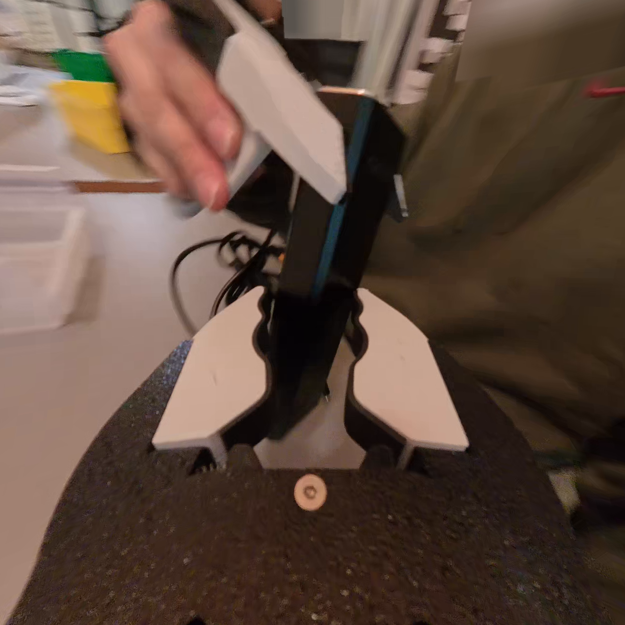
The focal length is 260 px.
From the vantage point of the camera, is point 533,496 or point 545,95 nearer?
point 533,496

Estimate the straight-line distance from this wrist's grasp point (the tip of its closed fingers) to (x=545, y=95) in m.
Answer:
0.313

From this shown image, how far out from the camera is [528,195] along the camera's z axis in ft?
0.863

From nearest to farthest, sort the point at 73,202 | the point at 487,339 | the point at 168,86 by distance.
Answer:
the point at 168,86 < the point at 487,339 < the point at 73,202

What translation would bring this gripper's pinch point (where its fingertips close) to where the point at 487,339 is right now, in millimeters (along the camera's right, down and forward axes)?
(189, 39, 140)

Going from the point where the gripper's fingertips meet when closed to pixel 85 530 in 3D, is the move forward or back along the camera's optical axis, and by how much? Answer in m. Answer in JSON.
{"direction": "back", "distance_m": 0.096}

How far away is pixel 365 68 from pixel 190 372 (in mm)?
4356

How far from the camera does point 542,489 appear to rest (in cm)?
5.3

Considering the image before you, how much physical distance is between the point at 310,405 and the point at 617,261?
0.276 meters

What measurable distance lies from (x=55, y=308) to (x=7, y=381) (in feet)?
0.258

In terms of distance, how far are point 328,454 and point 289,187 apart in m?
0.236

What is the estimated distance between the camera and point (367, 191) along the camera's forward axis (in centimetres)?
10.4

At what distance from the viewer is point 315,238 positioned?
10.4 centimetres

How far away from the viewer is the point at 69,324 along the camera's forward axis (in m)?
0.305

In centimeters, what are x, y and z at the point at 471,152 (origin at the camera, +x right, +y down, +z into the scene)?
(18.0, -18.0, 29.6)

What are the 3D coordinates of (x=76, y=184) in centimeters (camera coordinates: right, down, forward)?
(-46.0, -25.1, 51.2)

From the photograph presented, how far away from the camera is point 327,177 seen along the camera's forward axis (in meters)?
0.081

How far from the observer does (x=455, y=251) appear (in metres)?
0.317

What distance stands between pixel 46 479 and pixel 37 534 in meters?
0.036

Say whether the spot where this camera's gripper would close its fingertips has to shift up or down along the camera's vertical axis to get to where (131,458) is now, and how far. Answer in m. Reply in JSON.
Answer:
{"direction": "down", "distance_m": 0.043}

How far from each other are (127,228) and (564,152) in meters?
0.593

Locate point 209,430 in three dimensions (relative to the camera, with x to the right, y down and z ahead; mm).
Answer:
(-25, 29, 63)

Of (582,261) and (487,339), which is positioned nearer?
(582,261)

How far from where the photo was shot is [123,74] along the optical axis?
0.381 ft

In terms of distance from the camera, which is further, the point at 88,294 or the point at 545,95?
the point at 88,294

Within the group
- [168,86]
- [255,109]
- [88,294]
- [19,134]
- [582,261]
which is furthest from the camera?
[19,134]

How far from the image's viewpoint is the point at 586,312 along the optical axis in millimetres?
231
